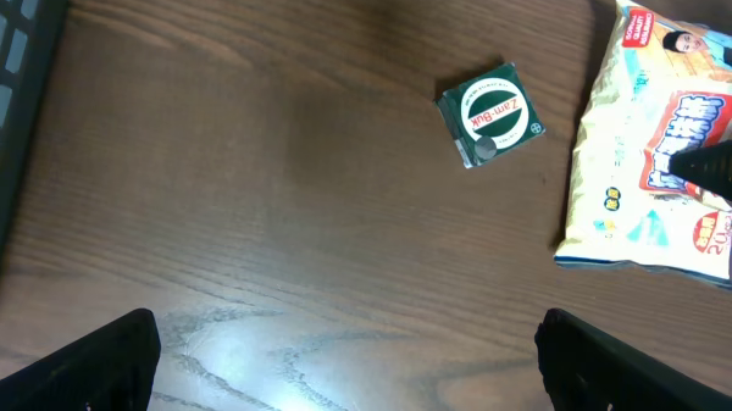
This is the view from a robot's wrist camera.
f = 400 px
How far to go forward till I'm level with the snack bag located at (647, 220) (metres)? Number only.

0.201

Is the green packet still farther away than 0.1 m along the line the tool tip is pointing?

yep

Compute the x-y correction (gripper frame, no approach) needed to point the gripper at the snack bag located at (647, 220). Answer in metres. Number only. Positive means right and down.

[0.241, 0.085]

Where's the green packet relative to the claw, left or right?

right

